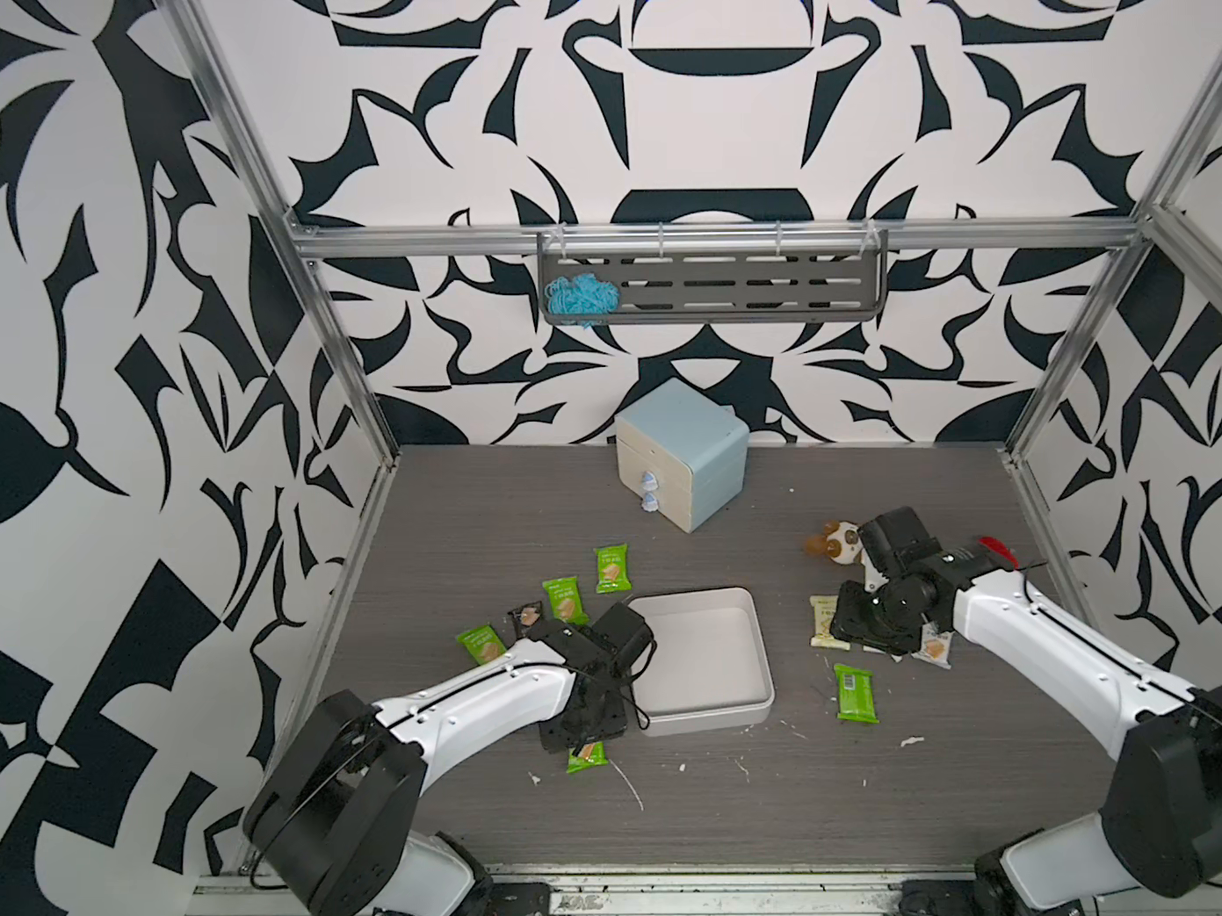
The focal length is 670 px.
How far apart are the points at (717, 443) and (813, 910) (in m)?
0.623
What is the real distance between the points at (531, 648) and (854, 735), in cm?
49.7
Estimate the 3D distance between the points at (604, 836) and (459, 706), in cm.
40.8
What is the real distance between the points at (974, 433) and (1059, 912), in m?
0.788
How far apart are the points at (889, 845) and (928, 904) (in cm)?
7.2
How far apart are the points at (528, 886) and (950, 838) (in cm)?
51.3
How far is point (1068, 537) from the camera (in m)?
1.142
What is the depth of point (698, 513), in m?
1.055
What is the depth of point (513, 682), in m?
0.553
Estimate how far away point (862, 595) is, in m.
0.791
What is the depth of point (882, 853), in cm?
80.3
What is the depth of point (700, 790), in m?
0.844
